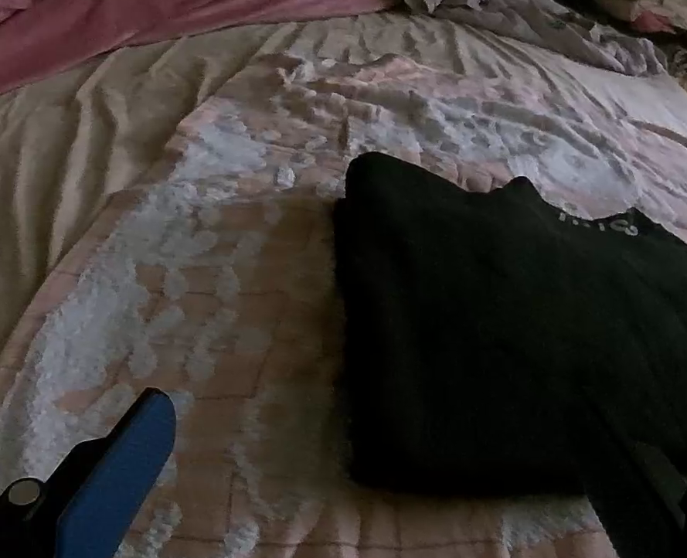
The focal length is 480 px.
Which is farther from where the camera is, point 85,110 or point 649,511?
point 85,110

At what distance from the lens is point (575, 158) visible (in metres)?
0.47

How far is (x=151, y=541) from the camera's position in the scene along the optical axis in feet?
0.56

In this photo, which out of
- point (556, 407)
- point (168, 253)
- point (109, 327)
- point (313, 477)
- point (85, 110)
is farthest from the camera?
point (85, 110)

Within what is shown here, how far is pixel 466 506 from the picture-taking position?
20.0cm

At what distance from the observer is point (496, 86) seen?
0.60 metres

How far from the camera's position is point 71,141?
1.307ft

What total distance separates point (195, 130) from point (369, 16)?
0.60 m

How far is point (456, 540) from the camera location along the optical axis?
7.42 inches

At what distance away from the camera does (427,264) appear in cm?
26.3

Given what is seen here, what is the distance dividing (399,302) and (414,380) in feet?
0.15

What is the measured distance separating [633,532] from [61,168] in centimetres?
44.5

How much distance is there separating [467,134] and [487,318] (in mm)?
290

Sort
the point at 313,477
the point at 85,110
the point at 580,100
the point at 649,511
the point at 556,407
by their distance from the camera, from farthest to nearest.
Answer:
the point at 580,100 > the point at 85,110 > the point at 556,407 > the point at 313,477 > the point at 649,511

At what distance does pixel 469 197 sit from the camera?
0.32 meters

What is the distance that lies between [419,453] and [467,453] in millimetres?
28

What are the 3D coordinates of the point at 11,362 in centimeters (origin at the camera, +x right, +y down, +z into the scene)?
(-18.6, 4.8, 21.7)

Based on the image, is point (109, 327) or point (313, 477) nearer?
point (313, 477)

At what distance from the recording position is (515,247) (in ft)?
0.96

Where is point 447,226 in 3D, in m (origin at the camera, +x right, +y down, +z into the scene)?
(0.064, -0.032, 0.287)

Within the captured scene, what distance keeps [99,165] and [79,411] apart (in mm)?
238

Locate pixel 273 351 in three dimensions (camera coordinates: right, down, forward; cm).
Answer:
(-3.7, 3.9, 25.2)

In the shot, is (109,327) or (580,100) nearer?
(109,327)
